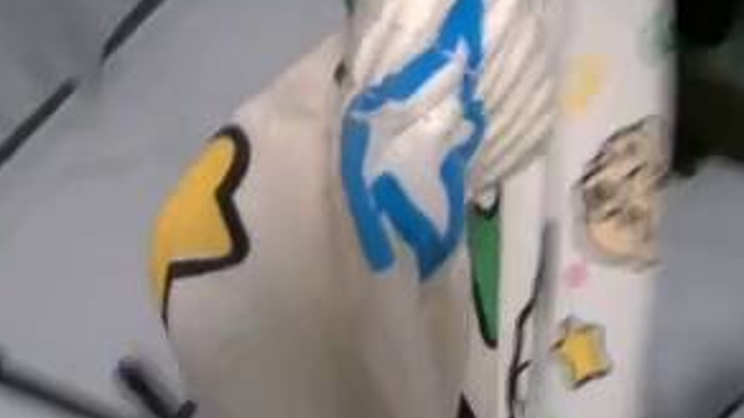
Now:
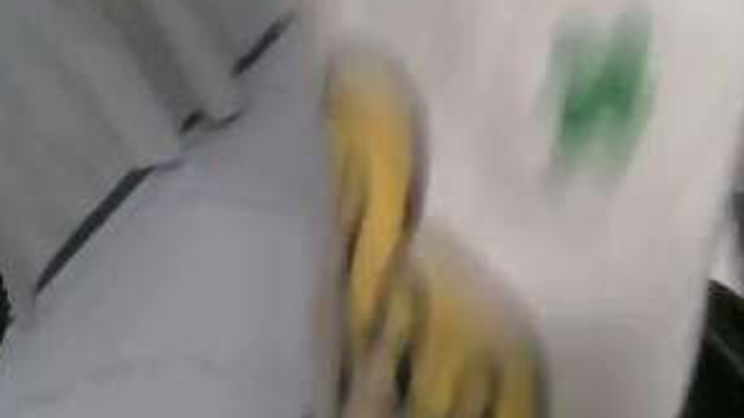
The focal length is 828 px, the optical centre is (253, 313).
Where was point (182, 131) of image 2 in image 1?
out of view
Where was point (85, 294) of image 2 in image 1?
[153, 64]
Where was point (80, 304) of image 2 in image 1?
[147, 74]
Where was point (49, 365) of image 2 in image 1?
[114, 135]
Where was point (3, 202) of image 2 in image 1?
out of view
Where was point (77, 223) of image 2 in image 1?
out of view
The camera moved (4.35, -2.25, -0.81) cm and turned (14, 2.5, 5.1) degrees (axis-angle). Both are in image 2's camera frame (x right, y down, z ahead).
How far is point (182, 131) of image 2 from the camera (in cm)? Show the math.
Match in image 1: out of view, so can't triangulate
Estimated depth ≈ 156.1 cm
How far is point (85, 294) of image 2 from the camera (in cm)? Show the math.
Match in image 1: (153, 64)
Lens distortion: small
Without the rotation = (153, 64) rotated by (-14, -2.5, -5.1) degrees = (109, 283)
Shift in x = 109 - 85 = 24 px
Pixels from centre = 109 - 253 = -144 px
Depth = (focal length · move right - pixels from centre · move ahead) / shift = (828 · 4.35 - (-144) · (-0.81)) / 24 = (3601.8 - 116.64) / 24 = 3485.16 / 24 = 145.2 cm
